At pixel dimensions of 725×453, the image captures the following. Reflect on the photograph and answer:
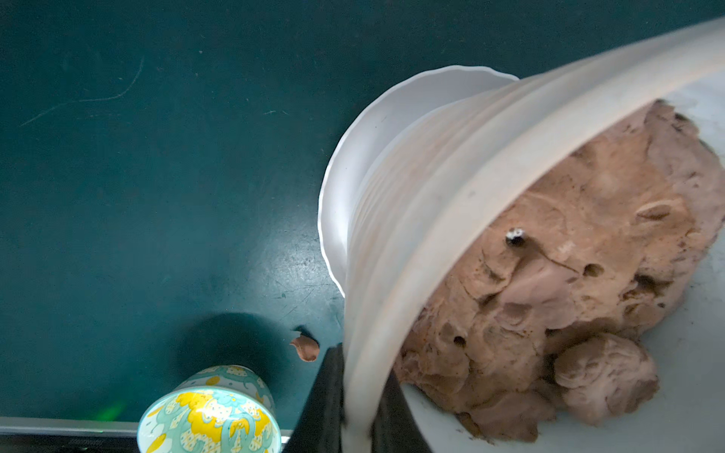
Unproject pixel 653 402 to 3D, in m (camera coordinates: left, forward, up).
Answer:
(-0.146, 0.126, -0.084)

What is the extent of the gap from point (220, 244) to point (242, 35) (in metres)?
0.16

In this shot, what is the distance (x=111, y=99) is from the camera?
0.620ft

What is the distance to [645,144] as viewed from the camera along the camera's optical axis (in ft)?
0.31

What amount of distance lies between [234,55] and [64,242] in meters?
0.22

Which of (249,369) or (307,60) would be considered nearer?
(307,60)

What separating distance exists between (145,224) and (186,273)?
0.172 ft

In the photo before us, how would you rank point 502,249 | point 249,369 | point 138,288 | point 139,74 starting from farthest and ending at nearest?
point 249,369
point 138,288
point 139,74
point 502,249

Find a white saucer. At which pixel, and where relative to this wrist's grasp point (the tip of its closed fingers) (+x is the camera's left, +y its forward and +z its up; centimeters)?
(353, 165), offset (0.5, 11.3, 9.4)

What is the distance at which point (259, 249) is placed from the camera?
231mm

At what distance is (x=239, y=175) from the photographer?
21.0 cm

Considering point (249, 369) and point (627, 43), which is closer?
point (627, 43)

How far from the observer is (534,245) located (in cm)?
10.9

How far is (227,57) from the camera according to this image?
0.18 meters

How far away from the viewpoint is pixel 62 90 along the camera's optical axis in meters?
0.18

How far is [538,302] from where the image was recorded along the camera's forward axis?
11.6 cm

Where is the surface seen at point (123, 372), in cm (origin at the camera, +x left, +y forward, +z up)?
(25.0, 26.8, -15.0)

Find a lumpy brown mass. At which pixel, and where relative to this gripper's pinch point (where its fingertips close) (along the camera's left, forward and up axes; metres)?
(568, 274), offset (-0.092, 0.016, 0.029)

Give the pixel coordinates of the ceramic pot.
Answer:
[412, 196]

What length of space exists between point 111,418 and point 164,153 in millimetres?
303
